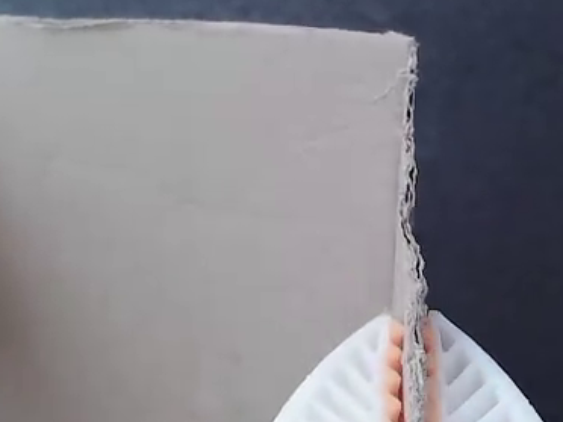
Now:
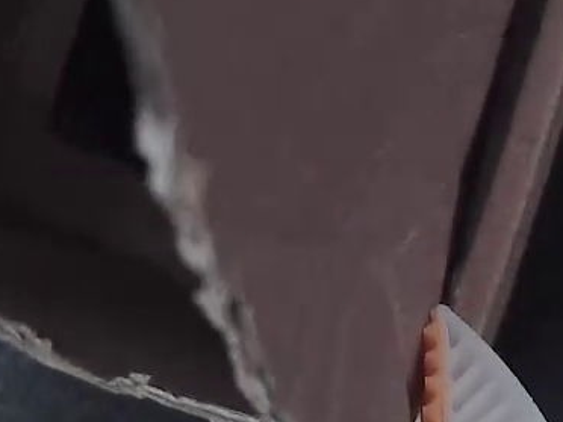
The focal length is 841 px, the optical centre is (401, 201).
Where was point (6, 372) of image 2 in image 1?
out of view
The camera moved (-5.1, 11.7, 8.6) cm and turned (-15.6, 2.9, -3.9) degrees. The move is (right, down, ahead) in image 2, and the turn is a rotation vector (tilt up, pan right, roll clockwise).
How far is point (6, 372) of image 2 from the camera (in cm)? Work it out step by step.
Same point in image 1: out of view, so can't triangulate
Depth ≈ 23.1 cm
